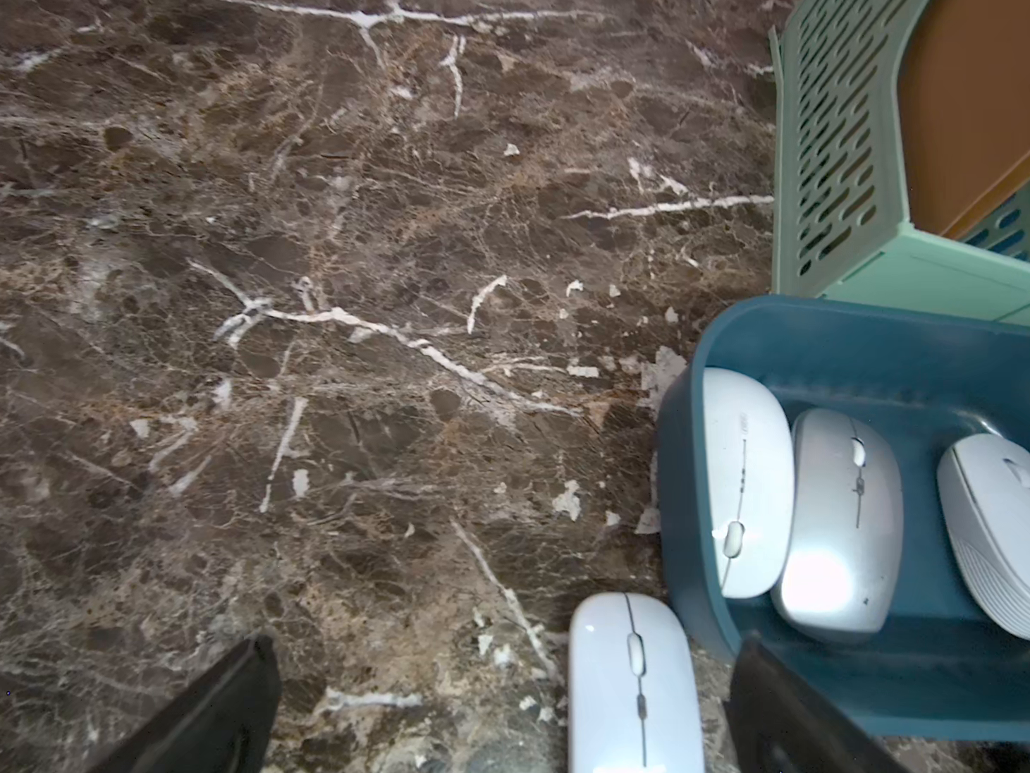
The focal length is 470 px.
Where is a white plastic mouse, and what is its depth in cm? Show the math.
Location: (634, 692)
Edge pixels: (569, 706), (698, 706)
Span in pixels = 698 - 569 = 129 px
Physical span ~ 5.5 cm
Depth = focal length * physical span / span in pixels = 470 * 5.5 / 129 = 20.0 cm
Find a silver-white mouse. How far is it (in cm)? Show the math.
Location: (836, 586)
Edge pixels: (827, 640), (857, 420)
Span in pixels = sqrt((857 - 827)**2 + (640 - 420)**2) = 222 px
Physical span ~ 10.5 cm
Depth = focal length * physical span / span in pixels = 470 * 10.5 / 222 = 22.2 cm
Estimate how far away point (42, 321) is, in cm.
24.5
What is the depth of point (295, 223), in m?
0.28
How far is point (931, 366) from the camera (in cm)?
25.7
